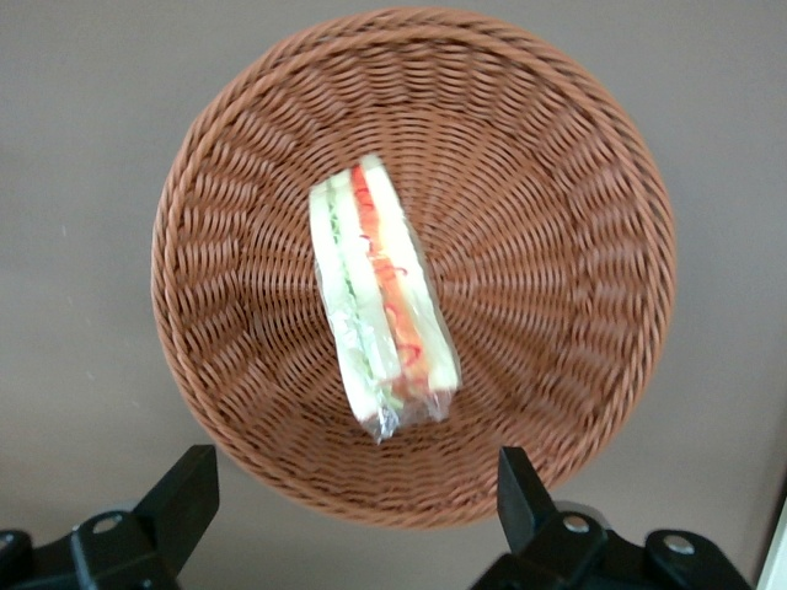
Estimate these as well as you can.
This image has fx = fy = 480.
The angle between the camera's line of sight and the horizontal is 82 degrees.
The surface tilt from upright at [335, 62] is 28 degrees.
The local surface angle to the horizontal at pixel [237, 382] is 55 degrees.
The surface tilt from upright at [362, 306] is 67 degrees.
